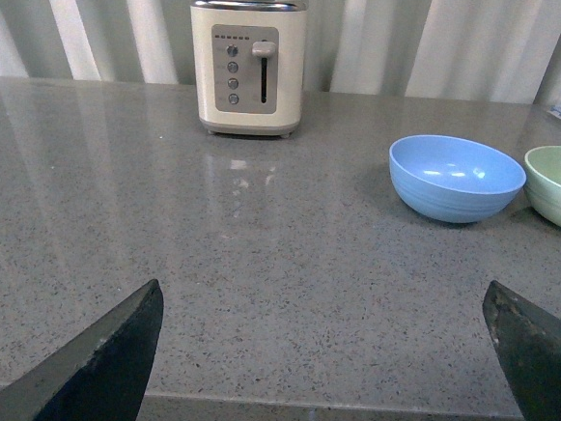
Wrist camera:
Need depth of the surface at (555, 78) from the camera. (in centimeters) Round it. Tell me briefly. From the viewpoint of this photo, the surface at (555, 78) is 78 cm away.
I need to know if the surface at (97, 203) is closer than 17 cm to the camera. Nope.
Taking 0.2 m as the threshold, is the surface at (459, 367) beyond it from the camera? Yep.
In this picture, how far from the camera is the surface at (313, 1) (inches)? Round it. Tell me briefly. Along the camera's viewing axis, the surface at (313, 1) is 28 in out.
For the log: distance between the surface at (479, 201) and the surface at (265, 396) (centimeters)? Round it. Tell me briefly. The real-world distance between the surface at (479, 201) and the surface at (265, 396) is approximately 25 cm.
